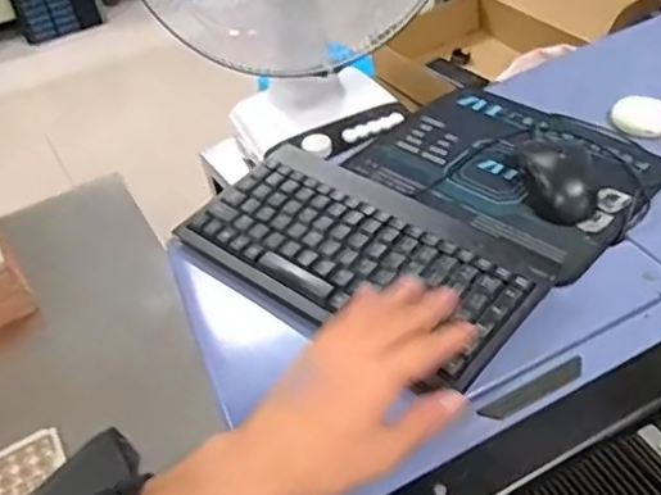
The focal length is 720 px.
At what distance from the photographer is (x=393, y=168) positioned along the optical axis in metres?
0.69

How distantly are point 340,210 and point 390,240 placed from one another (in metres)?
0.06

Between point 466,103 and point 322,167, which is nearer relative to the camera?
point 322,167

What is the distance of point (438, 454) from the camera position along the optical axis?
1.507 ft

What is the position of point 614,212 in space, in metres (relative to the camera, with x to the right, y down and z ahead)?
(0.242, -0.030, 0.604)

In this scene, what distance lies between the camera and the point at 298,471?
39.1cm

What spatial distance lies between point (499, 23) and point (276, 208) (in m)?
0.99

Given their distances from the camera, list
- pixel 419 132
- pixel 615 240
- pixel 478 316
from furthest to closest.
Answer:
pixel 419 132
pixel 615 240
pixel 478 316

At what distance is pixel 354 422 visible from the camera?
1.302 feet

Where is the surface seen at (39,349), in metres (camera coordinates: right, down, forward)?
(-0.392, 0.138, 0.985)

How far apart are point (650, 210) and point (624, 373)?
17.6cm

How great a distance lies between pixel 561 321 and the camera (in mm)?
526

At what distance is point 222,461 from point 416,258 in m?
0.23

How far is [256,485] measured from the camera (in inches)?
15.27

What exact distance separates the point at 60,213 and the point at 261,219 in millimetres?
596

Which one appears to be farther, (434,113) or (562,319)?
(434,113)

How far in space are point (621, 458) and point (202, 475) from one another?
0.26 m

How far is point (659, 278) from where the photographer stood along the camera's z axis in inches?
21.70

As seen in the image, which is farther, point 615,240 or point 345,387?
point 615,240

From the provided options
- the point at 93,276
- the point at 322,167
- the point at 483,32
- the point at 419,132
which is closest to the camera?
the point at 322,167

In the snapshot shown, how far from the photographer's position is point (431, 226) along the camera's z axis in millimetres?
583

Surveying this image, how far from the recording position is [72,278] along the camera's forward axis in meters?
1.03

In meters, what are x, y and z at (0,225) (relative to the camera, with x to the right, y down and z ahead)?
(-0.498, -0.034, 1.106)
